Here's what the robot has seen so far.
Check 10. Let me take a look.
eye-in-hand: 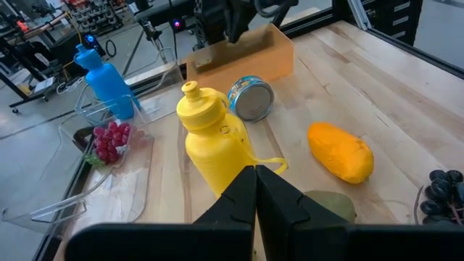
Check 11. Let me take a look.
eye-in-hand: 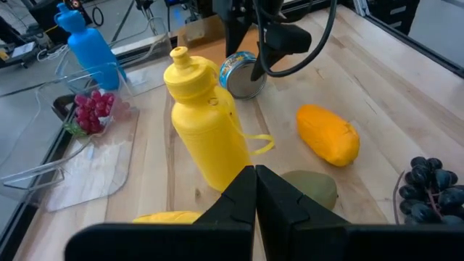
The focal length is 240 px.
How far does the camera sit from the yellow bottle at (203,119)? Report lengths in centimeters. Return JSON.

{"estimate_cm": 23.6}

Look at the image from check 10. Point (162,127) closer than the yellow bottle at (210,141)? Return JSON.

{"estimate": false}

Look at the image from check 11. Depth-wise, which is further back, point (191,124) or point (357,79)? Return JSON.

{"estimate": "point (357,79)"}

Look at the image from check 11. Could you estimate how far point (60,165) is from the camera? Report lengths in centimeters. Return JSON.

{"estimate_cm": 29.9}

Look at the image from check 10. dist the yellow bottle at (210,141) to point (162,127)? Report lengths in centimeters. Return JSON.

{"estimate_cm": 34.5}

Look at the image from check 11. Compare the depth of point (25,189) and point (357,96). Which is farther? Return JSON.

{"estimate": "point (357,96)"}

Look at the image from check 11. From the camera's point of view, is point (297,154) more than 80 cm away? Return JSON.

{"estimate": false}

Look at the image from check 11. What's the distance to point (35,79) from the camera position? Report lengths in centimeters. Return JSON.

{"estimate_cm": 319.0}

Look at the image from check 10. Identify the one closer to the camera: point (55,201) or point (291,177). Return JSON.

{"estimate": "point (291,177)"}

